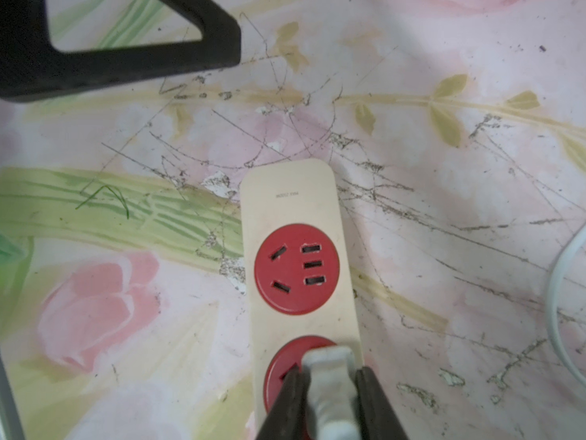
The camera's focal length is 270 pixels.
Query: Sideways move to line up with the power strip, please. In inches, please. Format: JSON Count right as positive.
Result: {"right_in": -0.7}
Query: Along the line the hand is pointing, how far ahead of the fingertips does the power strip lie? In inches, please. Format: JSON
Result: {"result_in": 2.1}
Query: How far is the white plug from where the fingertips are? In inches, please. Format: JSON
Result: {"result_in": 1.0}
